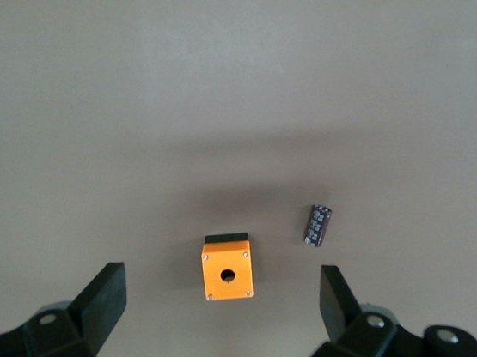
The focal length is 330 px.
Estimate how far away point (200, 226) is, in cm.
54.5
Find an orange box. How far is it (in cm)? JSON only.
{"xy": [225, 253], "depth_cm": 49.2}
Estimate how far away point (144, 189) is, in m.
0.530
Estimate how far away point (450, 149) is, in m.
0.536
